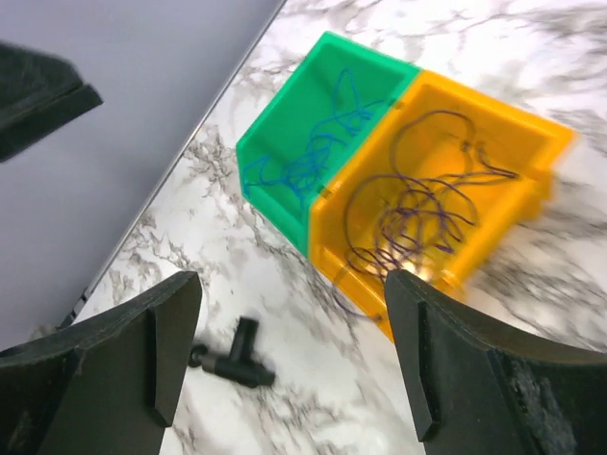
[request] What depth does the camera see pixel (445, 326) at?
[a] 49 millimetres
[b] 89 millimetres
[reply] b
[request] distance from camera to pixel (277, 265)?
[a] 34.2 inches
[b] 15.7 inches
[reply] b
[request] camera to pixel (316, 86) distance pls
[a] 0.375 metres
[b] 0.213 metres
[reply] a
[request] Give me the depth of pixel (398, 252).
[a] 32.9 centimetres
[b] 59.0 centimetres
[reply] a
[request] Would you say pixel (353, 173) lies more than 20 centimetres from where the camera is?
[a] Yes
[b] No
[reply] a
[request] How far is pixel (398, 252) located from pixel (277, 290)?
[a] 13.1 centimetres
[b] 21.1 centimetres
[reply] a
